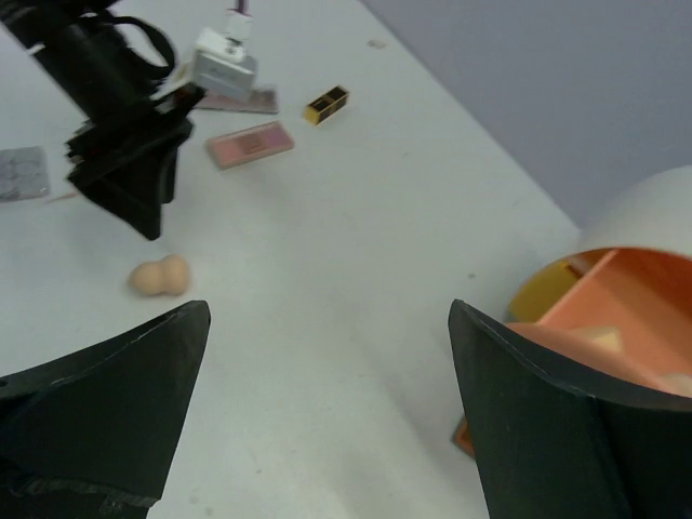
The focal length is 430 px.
How far back from the lens is point (610, 102)?
About 52.5 cm
what is distance of point (380, 222) to the camera
About 53.9 cm
Point (586, 439) — depth?
About 6.7 cm
Find how much deeper point (51, 164) is than point (314, 486) in this image.
About 10.7 cm
